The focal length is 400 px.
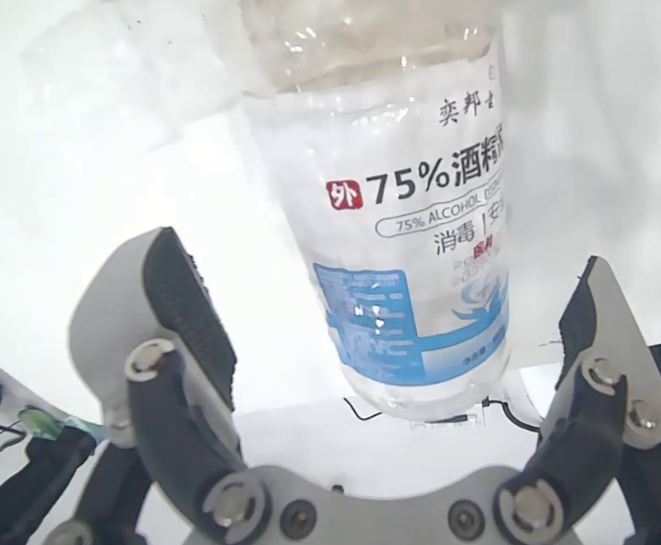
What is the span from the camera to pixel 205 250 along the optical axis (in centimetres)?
19.3

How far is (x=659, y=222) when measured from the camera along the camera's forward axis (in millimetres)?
142

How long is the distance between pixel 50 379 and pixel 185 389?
0.27 metres

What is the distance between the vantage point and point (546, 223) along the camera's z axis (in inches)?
5.96

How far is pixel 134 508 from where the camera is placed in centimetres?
8.1

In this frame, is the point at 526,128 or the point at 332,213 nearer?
the point at 332,213

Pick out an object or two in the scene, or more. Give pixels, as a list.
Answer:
- clear plastic bottle (385, 174)

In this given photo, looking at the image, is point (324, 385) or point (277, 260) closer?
point (277, 260)

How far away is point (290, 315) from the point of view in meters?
0.21

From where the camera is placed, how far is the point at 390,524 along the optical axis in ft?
0.20

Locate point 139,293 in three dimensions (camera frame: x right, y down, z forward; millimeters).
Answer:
(-44, 5, 97)

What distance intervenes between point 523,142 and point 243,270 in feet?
0.45

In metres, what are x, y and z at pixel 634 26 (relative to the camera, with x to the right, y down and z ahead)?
(0.092, -0.075, 0.100)

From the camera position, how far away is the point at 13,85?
0.15 m

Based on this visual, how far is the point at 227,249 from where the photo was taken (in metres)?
0.19

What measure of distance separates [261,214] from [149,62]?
0.07 metres

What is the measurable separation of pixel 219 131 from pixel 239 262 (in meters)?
0.07

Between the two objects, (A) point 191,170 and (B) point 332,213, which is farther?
(A) point 191,170
